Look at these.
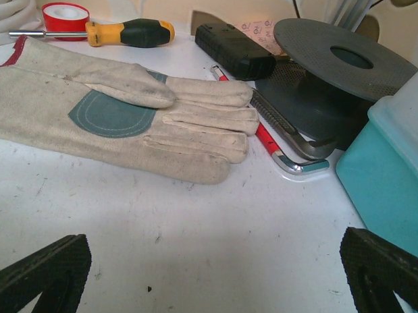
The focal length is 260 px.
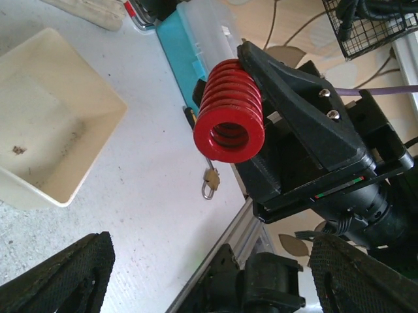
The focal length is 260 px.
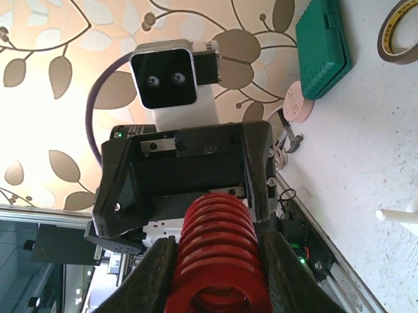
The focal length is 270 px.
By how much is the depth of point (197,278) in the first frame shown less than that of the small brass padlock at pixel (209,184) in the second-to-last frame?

36.1 cm

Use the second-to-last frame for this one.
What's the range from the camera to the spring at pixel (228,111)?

9.5 cm

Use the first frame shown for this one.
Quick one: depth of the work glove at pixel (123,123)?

22.3 cm

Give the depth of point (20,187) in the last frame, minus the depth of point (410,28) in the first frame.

46.7 cm

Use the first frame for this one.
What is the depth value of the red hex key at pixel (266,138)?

25.9 cm

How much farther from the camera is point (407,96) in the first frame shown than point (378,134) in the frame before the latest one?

4.9 cm

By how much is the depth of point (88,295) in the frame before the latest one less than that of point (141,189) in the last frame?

12.6 cm

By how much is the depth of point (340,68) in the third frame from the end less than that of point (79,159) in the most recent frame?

52.0 cm

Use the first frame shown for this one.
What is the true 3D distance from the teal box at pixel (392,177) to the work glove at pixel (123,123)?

21.8 cm

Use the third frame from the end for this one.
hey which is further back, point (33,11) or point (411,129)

Point (33,11)

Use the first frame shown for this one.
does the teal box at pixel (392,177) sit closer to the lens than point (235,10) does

Yes

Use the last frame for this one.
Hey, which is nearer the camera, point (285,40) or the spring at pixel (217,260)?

The spring at pixel (217,260)

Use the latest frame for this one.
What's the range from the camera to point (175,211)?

20.8 cm

